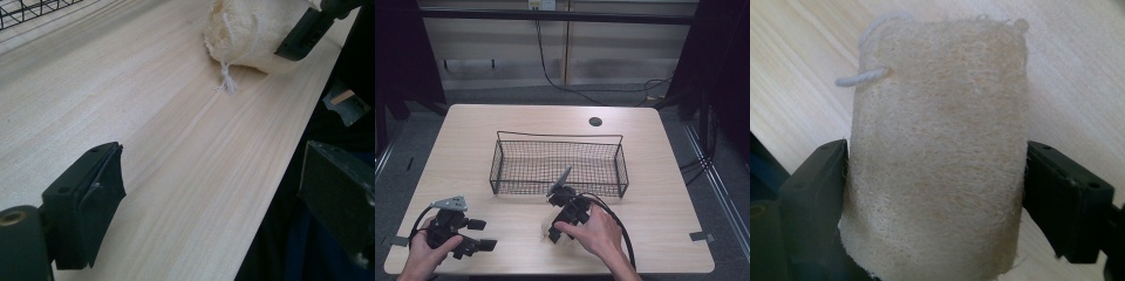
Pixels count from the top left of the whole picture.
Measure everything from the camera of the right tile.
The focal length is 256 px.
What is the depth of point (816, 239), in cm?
6.3
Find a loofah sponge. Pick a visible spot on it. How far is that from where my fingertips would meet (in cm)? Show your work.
Where the fingertips would meet: pixel (929, 155), depth ≈ 11.2 cm
Loofah sponge: pixel (936, 152), depth ≈ 6.0 cm
Ahead = object depth - fingertip depth = 6.0 - 11.2 = -5.2 cm
Right of the fingertips ≈ -0.2 cm
Down from the fingertips ≈ -0.4 cm
Distance = sqrt(ahead^2 + right^2 + down^2) = sqrt((-5.2)^2 + (-0.2)^2 + (-0.4)^2) = 5.2 cm
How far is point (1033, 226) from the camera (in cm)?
12.6
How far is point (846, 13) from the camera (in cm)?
13.2
